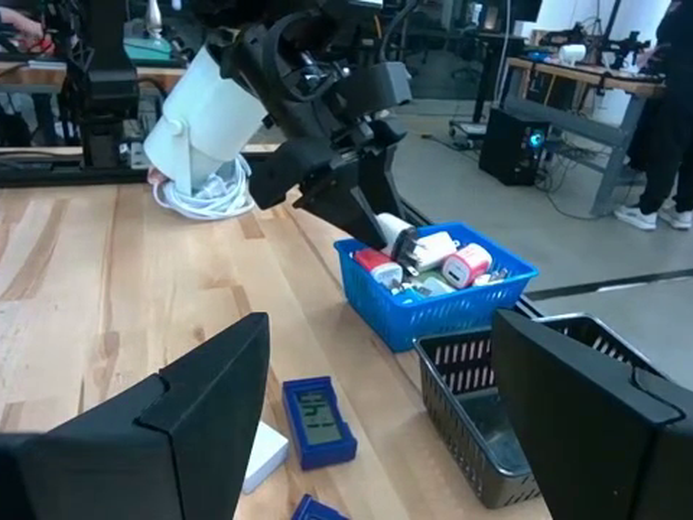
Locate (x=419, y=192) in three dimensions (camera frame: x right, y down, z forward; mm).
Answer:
(495, -456, 3197)

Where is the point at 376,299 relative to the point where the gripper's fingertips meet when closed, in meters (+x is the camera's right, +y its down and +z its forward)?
(0.014, 0.014, 0.274)

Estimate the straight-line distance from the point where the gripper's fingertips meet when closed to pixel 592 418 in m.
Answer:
0.05

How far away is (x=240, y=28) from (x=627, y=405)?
40.1 centimetres

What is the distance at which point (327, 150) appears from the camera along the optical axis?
0.35 meters

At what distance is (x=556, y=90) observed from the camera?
3.56 m

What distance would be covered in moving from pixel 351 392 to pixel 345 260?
119 mm

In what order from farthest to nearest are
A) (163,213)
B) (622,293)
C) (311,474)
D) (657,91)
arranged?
(657,91)
(622,293)
(163,213)
(311,474)

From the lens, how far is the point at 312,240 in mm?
566

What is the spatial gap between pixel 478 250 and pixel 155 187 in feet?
1.36

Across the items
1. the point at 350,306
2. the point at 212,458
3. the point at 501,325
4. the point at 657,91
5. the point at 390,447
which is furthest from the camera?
the point at 657,91

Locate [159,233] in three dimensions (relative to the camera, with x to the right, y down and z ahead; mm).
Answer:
(-218, -31, 547)

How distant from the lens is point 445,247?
0.44 m

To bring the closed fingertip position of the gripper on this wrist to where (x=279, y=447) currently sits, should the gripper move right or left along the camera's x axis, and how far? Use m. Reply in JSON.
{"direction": "left", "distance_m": 0.051}

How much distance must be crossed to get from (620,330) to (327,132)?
200.3 cm

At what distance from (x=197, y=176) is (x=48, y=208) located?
0.613 ft

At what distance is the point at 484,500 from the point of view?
10.48 inches

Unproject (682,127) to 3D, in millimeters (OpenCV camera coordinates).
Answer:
(1830, -720, 2537)

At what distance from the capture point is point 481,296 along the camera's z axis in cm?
38.7

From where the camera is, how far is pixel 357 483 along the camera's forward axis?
28.0cm

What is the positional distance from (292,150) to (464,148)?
13.771 feet

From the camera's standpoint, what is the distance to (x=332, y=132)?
0.37 m

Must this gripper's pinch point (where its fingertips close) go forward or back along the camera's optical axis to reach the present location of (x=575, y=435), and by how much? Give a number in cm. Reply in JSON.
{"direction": "back", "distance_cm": 3.5}

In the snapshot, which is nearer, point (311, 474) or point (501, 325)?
point (501, 325)

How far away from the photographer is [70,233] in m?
0.53

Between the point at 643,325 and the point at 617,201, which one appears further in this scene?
the point at 617,201

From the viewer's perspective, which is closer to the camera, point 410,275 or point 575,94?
point 410,275
